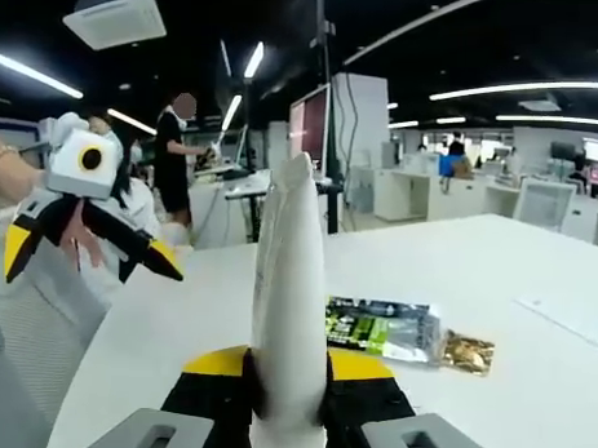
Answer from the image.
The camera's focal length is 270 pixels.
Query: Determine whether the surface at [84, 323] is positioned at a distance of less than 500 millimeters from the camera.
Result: Yes.
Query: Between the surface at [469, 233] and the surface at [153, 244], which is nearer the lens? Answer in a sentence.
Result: The surface at [153, 244] is in front.
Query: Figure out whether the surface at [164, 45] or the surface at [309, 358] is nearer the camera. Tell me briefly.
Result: The surface at [309, 358], I think.
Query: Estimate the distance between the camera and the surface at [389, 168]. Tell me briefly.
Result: Somewhere near 3804 millimeters.
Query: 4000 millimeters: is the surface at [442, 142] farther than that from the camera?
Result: Yes.
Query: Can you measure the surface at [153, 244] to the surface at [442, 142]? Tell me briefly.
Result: Roughly 5918 millimeters.
